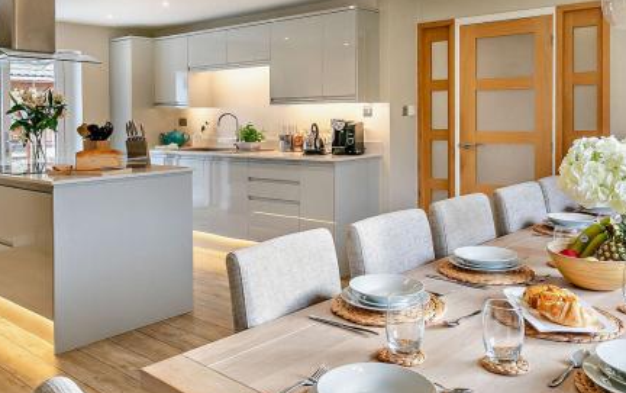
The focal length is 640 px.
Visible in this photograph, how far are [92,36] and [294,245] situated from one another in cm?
597

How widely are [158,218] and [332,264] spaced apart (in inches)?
82.6

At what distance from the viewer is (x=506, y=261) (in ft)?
6.58

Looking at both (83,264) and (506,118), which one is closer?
(83,264)

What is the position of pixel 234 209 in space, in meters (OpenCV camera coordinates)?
(-0.74, 0.12, 5.91)

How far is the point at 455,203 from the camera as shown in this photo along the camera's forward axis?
2.71m

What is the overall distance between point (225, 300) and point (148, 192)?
106 cm

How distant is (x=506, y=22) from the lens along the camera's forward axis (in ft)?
16.7

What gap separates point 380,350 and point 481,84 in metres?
4.31

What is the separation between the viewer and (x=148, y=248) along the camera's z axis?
3745 millimetres

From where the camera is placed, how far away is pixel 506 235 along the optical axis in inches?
109

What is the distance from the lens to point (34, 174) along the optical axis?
373 centimetres

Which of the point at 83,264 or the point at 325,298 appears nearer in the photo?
the point at 325,298

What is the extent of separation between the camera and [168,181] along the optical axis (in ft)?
12.5

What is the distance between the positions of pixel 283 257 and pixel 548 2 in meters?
3.92

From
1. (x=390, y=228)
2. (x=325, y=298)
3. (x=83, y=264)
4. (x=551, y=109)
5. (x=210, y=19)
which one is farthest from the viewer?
(x=210, y=19)

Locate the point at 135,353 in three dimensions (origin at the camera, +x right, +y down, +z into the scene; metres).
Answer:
(-0.95, 0.84, 3.39)

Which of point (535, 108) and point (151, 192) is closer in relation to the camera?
point (151, 192)

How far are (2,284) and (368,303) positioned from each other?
3.01 metres

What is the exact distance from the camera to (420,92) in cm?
563

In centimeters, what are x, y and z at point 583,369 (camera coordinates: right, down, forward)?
(51, 32, 119)

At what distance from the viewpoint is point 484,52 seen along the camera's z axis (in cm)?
524

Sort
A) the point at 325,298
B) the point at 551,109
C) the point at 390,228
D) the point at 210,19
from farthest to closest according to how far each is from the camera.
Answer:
1. the point at 210,19
2. the point at 551,109
3. the point at 390,228
4. the point at 325,298
